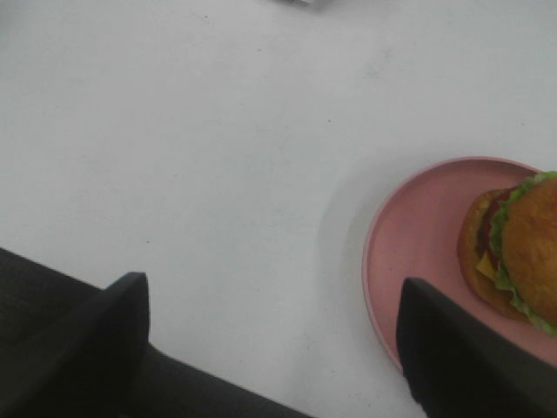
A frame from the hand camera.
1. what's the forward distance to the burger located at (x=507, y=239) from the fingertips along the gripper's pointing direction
15.4 centimetres
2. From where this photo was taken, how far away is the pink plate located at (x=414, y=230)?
35.3 centimetres
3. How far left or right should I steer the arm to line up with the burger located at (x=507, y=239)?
right: 15.4 centimetres
